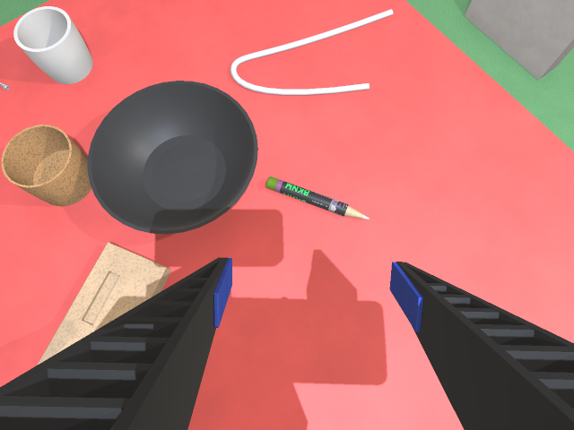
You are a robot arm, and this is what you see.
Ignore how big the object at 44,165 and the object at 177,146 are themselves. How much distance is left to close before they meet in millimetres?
11 mm.

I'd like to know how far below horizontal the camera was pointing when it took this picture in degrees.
71 degrees.

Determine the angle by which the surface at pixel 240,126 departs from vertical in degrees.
29 degrees.

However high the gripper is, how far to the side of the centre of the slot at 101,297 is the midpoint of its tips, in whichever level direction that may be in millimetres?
158 mm.

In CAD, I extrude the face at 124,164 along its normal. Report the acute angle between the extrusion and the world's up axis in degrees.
47 degrees.

